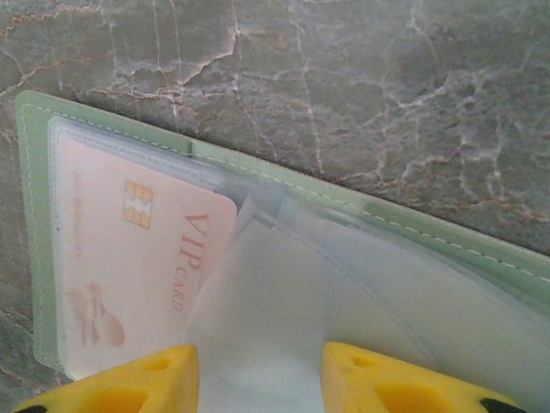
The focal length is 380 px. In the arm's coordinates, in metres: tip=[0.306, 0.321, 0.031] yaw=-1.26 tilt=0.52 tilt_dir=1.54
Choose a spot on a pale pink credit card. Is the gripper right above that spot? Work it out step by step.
Pale pink credit card: pixel (140, 233)
Spot straight below the gripper: (265, 352)
Error right in the picture ≈ -0.034 m
Error up in the picture ≈ 0.028 m
Picture right, in the arm's axes = (cos(yaw), sin(yaw)) = (cos(-1.26), sin(-1.26)) = (0.306, -0.952)
Picture up, in the arm's axes = (-sin(yaw), cos(yaw)) = (0.952, 0.306)
Move = error right × picture right + error up × picture up = -0.034 × (0.306, -0.952) + 0.028 × (0.952, 0.306) = (0.016, 0.041) m
Goal = tip + move = (0.306, 0.321) + (0.016, 0.041) = (0.322, 0.362) m
Distance to move = √(0.016² + 0.041²) = 0.044 m
Lined up (within 0.02 m)? 0.044 ≥ 0.02, so no
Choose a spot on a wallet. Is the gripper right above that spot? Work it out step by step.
Wallet: pixel (171, 238)
Spot straight below the gripper: (265, 352)
Error right in the picture ≈ -0.024 m
Error up in the picture ≈ 0.028 m
Picture right, in the arm's axes = (cos(yaw), sin(yaw)) = (cos(-1.26), sin(-1.26)) = (0.306, -0.952)
Picture up, in the arm's axes = (-sin(yaw), cos(yaw)) = (0.952, 0.306)
Move = error right × picture right + error up × picture up = -0.024 × (0.306, -0.952) + 0.028 × (0.952, 0.306) = (0.019, 0.031) m
Goal = tip + move = (0.306, 0.321) + (0.019, 0.031) = (0.325, 0.352) m
Distance to move = √(0.019² + 0.031²) = 0.036 m
Lined up (within 0.02 m)? 0.036 ≥ 0.02, so no
